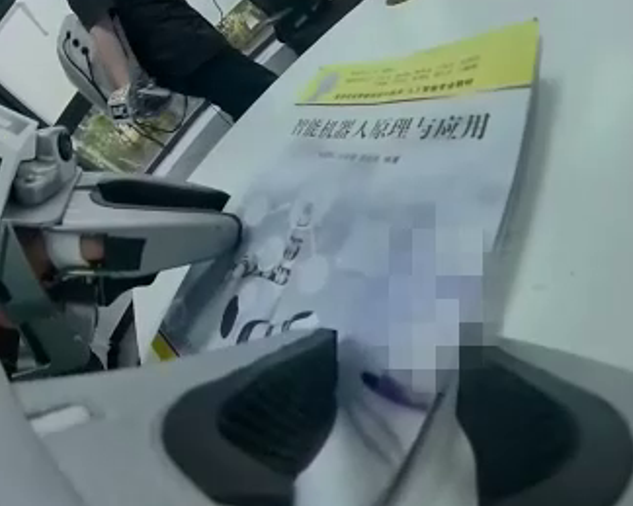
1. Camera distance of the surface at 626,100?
~87 millimetres
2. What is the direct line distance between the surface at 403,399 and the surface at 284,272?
~91 millimetres
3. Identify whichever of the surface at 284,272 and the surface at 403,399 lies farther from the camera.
the surface at 284,272
